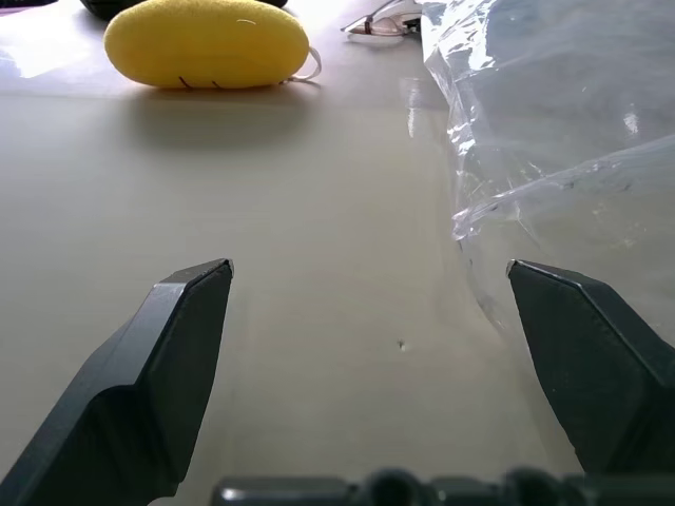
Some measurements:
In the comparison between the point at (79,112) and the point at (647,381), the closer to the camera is the point at (647,381).
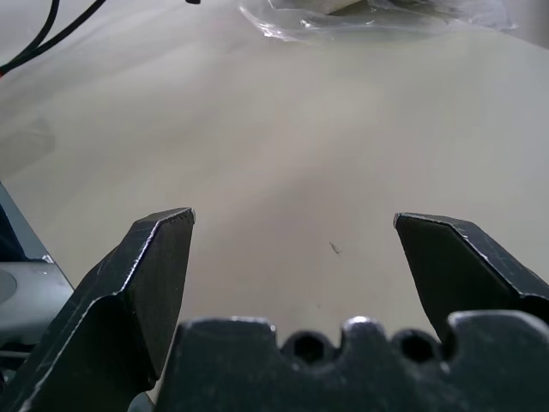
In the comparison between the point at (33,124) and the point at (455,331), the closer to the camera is the point at (455,331).
